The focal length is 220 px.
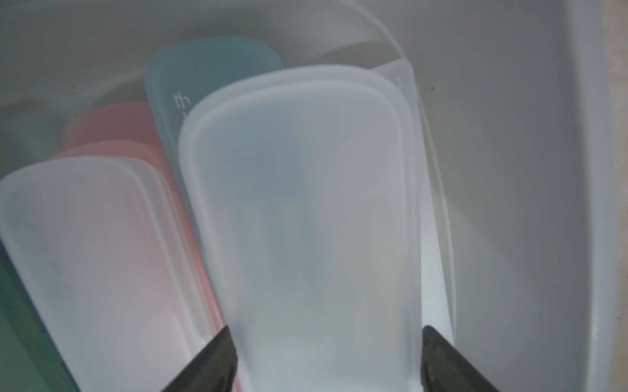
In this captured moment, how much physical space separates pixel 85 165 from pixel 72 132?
39 millimetres

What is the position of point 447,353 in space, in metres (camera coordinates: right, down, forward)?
(0.044, 0.047, 0.075)

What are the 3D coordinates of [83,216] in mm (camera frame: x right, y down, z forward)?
(-127, 6, 118)

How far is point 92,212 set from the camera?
0.387ft

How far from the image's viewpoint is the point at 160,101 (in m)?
0.11

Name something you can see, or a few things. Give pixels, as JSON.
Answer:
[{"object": "translucent white pencil case", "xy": [298, 203]}]

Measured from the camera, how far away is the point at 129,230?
0.12m

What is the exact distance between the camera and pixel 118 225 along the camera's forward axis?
0.12m

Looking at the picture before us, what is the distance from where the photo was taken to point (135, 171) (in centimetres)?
11.6

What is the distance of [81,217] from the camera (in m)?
0.12

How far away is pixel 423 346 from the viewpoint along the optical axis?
3.39 inches

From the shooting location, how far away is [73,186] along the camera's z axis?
0.12m
